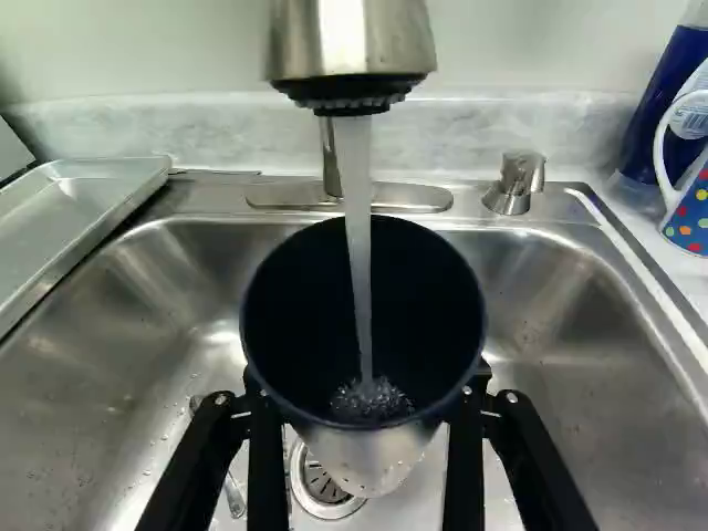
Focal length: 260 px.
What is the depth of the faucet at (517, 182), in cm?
28.0
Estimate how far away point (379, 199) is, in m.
0.318
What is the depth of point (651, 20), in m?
0.267
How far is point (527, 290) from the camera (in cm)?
31.9
